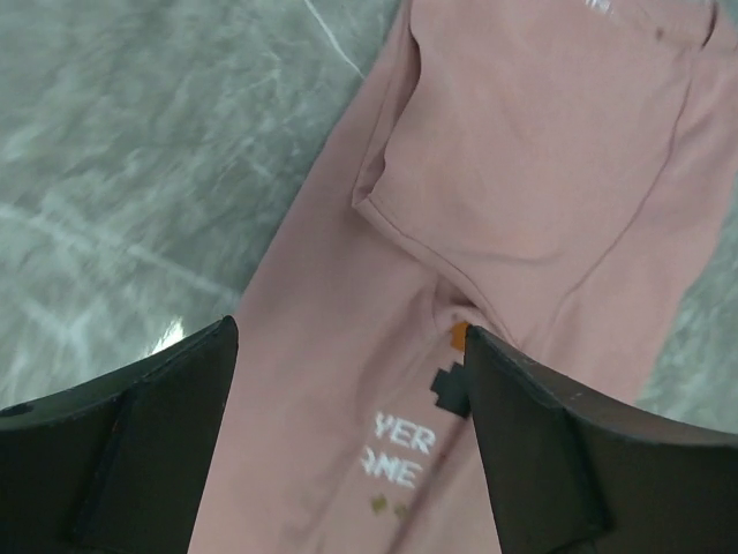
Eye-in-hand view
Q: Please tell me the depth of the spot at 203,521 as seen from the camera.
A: ~0.225 m.
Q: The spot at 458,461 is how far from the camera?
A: ~0.260 m.
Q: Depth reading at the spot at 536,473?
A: ~0.086 m.
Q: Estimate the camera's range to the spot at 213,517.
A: ~0.226 m.
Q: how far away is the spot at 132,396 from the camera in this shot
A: ~0.086 m.
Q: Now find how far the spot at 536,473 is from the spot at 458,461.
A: ~0.187 m.
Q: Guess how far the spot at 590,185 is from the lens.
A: ~0.274 m.
